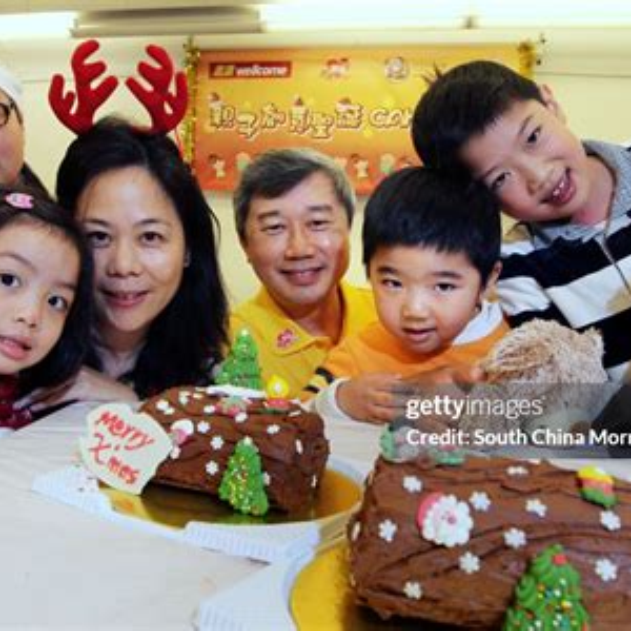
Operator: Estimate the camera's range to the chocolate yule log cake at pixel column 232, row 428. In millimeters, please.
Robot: Approximately 880 millimeters.
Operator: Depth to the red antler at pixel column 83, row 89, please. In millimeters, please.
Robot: Approximately 1265 millimeters.
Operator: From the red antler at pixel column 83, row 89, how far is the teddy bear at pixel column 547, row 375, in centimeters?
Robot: Approximately 72.0 centimeters.
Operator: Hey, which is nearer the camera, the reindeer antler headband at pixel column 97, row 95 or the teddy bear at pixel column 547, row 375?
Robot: The teddy bear.
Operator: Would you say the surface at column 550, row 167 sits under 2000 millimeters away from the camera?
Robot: Yep.
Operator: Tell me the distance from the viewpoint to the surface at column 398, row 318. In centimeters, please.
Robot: Approximately 117.7 centimeters.
